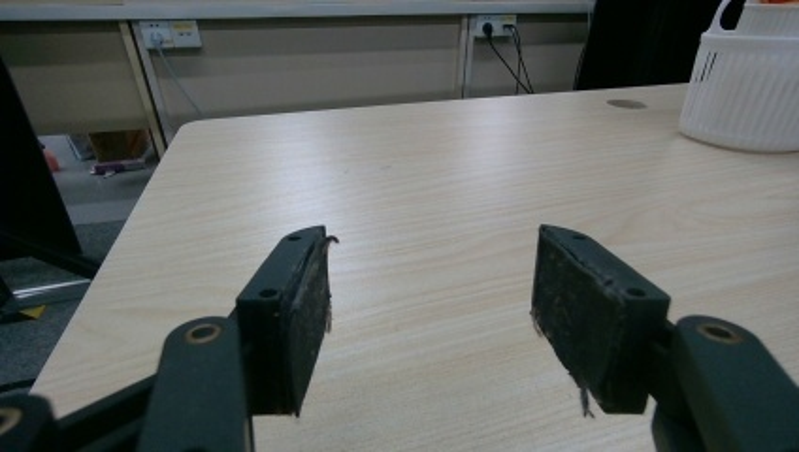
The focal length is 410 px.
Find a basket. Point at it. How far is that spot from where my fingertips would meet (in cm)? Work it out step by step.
Where the fingertips would meet: at (434, 253), depth ≈ 11.4 cm
Basket: at (739, 115), depth ≈ 37.5 cm
Forward = object depth − fingertip depth = 37.5 − 11.4 = 26.1 cm
Right of the fingertips ≈ 30.5 cm
Down from the fingertips ≈ -11.0 cm
Distance = √(forward² + right² + down²) = √(26.1² + 30.5² + (-11.0)²) = 41.6 cm
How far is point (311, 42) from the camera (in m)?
1.457
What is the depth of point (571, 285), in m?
0.086
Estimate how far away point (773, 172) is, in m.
0.354
